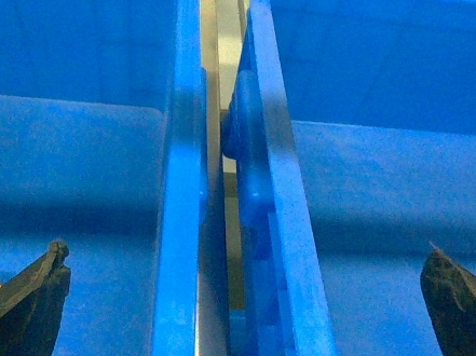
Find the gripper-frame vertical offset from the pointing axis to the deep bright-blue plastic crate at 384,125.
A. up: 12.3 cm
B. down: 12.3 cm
B.
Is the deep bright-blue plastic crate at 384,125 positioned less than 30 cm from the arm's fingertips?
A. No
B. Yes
A.
